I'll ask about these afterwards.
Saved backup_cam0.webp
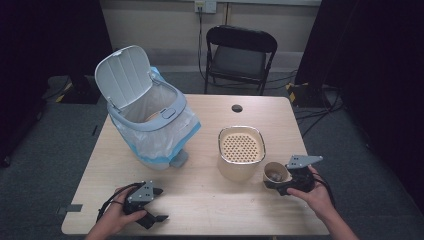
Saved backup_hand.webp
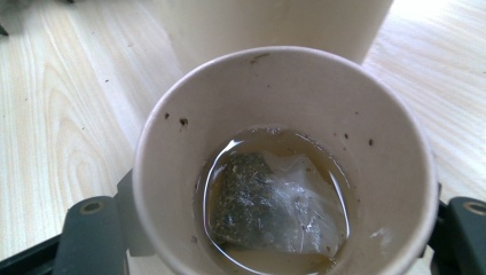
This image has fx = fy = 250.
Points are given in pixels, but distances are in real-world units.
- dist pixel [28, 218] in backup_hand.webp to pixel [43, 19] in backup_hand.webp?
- I get 26 centimetres.
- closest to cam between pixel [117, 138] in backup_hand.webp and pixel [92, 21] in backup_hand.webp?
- Looks like pixel [117, 138] in backup_hand.webp.
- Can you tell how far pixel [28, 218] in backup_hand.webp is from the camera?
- I'd estimate 16 centimetres.
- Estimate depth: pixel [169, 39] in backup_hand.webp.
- Estimated at 25 centimetres.
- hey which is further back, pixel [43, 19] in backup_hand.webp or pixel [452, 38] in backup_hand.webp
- Pixel [43, 19] in backup_hand.webp is deeper.
